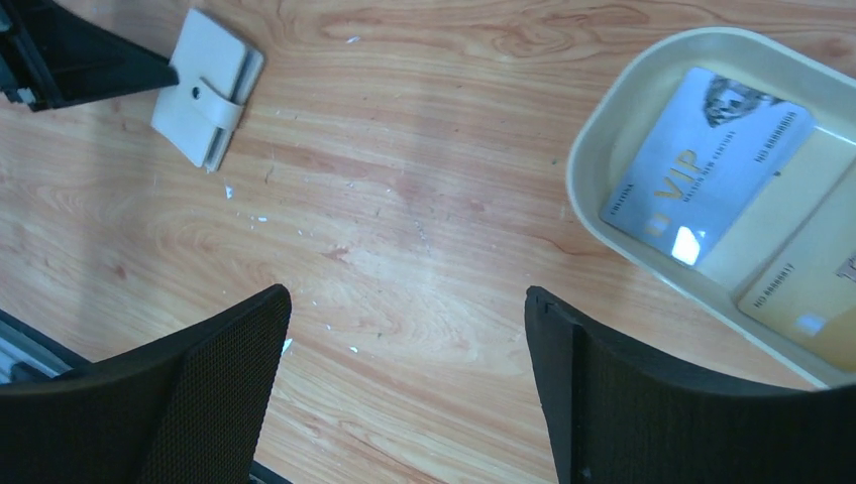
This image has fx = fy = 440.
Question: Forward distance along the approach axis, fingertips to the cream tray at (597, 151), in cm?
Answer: 9.3cm

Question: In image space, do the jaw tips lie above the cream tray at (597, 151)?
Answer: No

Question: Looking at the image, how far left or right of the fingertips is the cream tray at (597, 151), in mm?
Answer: Right: 92mm

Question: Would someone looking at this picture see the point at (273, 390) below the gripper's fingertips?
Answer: Yes

